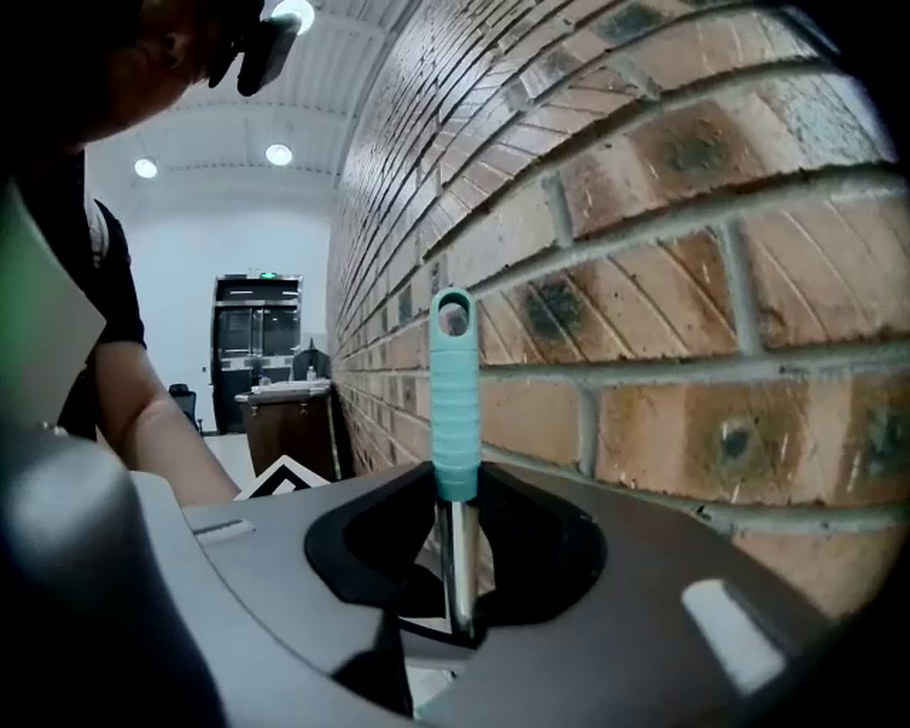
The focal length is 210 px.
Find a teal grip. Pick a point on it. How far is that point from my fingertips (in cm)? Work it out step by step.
Where the fingertips would meet: at (445, 460), depth ≈ 10.7 cm
Teal grip: at (452, 354), depth ≈ 10.4 cm
Ahead = object depth - fingertip depth = 10.4 - 10.7 = -0.3 cm
Right of the fingertips ≈ 0.4 cm
Down from the fingertips ≈ -5.6 cm
Total distance = √(ahead² + right² + down²) = √((-0.3)² + 0.4² + (-5.6)²) = 5.6 cm
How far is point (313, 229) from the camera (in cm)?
388.4
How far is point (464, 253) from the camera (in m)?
0.17
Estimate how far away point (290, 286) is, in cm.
372.7
